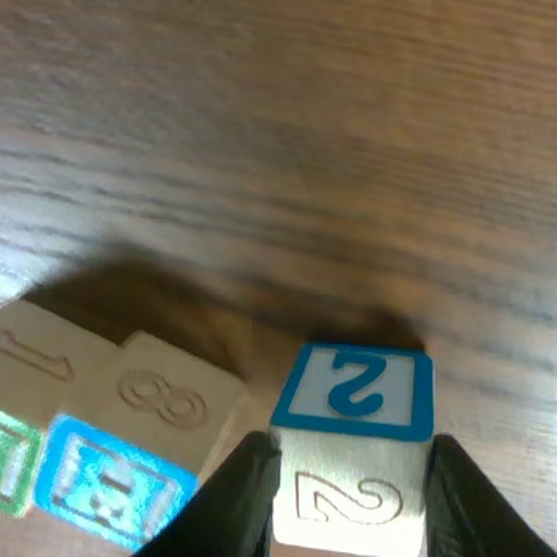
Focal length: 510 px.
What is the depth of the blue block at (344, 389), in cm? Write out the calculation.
Physical size ≈ 2.8 cm
Endpoints: (285, 385), (431, 397)
Apparent size = √((431 − 285)² + (397 − 385)²) = 146 px
Distance = focal length × physical size ÷ apparent size = 510 × 2.8 ÷ 146 = 9.8 cm
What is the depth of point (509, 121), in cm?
9.3
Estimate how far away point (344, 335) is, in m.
0.115
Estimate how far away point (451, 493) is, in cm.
7.1
